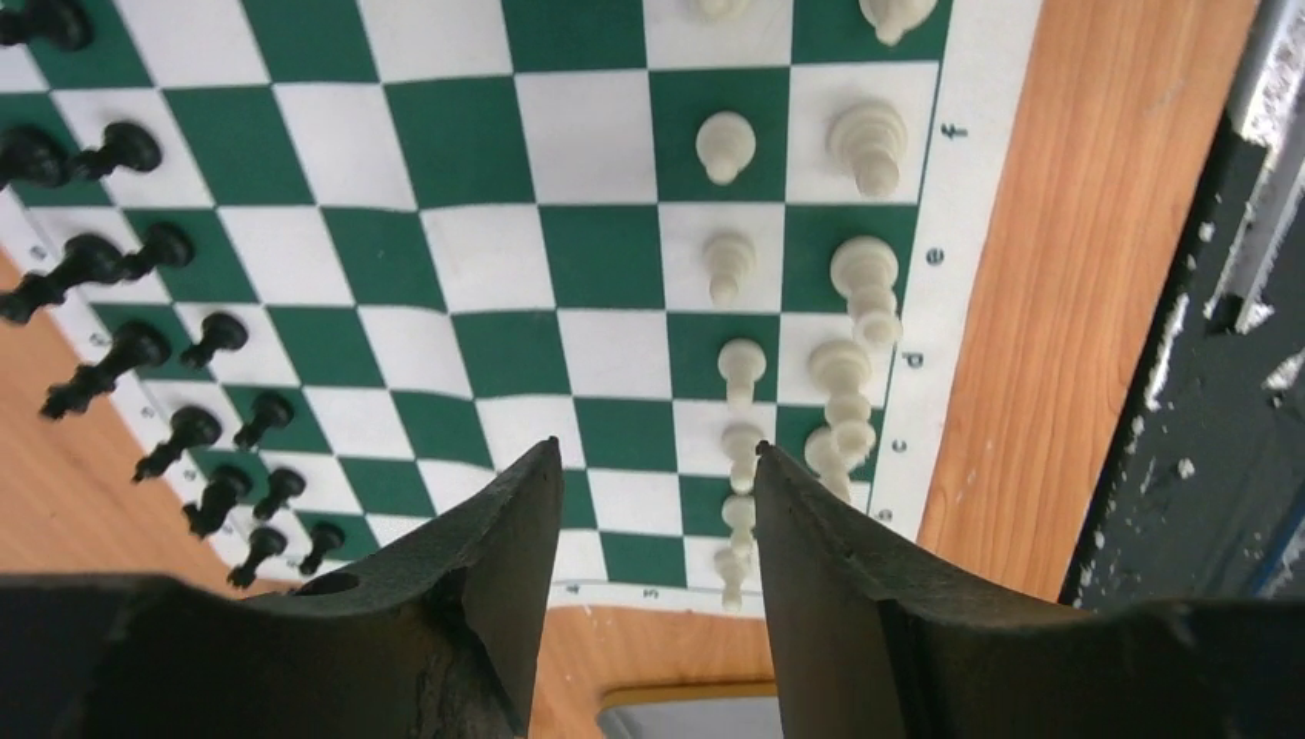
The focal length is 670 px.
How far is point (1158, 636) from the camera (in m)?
0.035
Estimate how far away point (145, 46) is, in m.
0.188
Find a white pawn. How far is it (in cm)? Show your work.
Location: (727, 139)
Edge pixels: (703, 124), (745, 167)
Span in the image = √((745 − 703)² + (167 − 124)²) = 60 px
Physical span ≈ 1.6 cm
Depth = focal length × physical span / span in the image = 670 × 1.6 / 60 = 17.9 cm
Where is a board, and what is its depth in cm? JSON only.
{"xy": [442, 199], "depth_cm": 20.4}
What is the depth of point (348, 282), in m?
0.228
